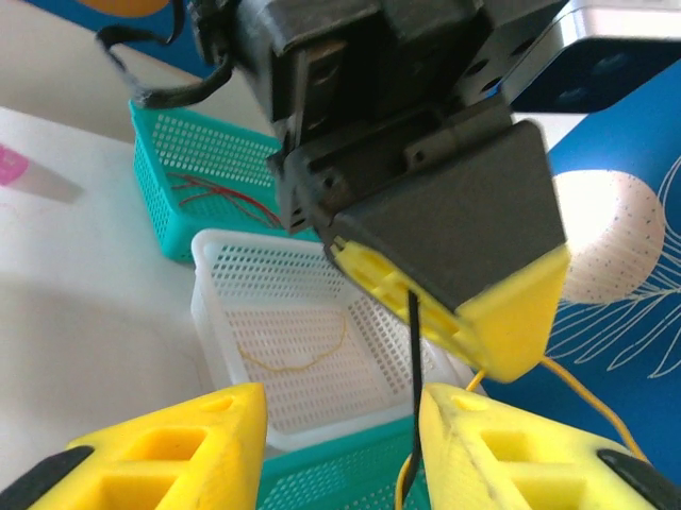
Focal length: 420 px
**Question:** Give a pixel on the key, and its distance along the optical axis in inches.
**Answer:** I don't see a key.

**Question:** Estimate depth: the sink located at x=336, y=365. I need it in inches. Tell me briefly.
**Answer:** This photo doesn't show any sink.

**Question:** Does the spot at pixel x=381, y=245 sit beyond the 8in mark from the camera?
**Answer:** no

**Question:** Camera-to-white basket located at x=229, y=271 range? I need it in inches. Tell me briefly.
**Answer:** I'd estimate 21.0in.

